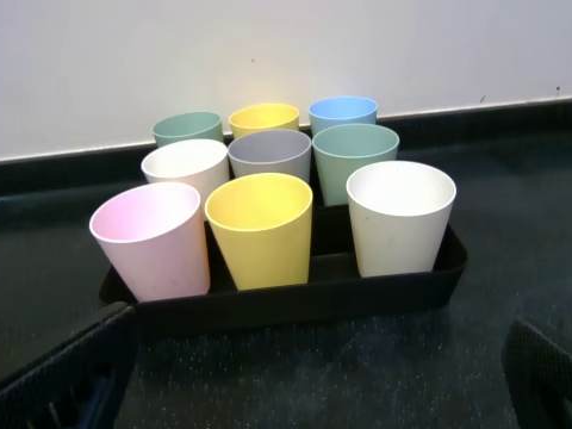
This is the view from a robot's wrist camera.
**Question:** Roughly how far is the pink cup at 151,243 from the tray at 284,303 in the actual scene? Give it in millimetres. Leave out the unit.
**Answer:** 101

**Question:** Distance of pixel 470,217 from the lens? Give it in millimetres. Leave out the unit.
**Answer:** 393

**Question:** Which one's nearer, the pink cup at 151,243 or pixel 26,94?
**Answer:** pink cup at 151,243

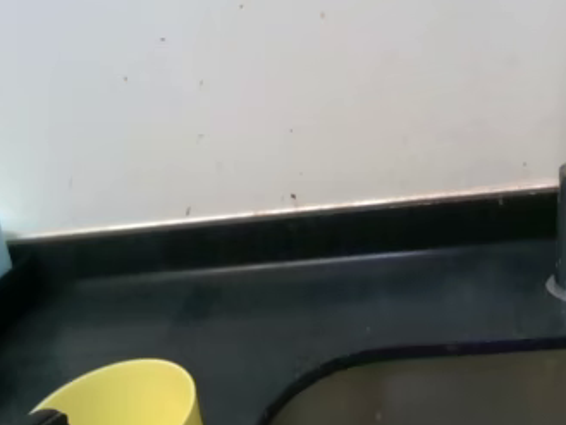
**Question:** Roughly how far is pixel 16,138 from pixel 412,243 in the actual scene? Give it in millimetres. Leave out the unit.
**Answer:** 379

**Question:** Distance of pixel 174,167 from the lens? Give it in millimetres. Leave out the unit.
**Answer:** 540

